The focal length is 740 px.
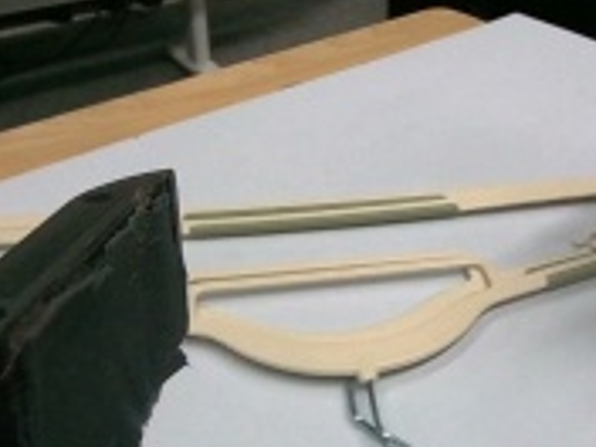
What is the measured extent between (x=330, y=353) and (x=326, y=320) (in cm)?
2.5

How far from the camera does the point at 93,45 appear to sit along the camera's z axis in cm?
220.2

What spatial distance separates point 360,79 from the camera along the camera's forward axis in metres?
0.577

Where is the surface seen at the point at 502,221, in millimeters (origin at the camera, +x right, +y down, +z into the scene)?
(121, -1, 421)

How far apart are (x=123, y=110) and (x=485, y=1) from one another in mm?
1191

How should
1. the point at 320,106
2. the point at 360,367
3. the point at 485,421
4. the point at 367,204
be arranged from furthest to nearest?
the point at 320,106, the point at 367,204, the point at 360,367, the point at 485,421

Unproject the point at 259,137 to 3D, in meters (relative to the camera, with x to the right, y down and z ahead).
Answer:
(-0.024, -0.058, 0.503)

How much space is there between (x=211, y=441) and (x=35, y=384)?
24.5cm

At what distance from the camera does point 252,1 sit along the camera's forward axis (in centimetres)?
251.2

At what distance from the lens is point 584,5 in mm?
1307

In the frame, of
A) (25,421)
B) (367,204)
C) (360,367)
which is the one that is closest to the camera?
(25,421)

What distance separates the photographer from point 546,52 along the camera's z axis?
2.029ft

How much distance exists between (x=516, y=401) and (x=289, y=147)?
24.1cm

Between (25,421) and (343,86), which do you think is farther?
(343,86)

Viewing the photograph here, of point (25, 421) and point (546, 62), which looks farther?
point (546, 62)

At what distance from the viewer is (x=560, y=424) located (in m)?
0.302

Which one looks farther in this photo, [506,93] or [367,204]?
[506,93]

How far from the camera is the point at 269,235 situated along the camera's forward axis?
416 mm

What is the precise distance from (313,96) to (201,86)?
4.16 inches

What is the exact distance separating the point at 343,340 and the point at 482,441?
0.081 metres

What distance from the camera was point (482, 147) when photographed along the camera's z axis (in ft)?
1.600

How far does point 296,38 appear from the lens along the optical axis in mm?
2250

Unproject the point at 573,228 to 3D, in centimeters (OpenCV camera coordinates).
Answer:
(16.1, 0.3, 41.2)
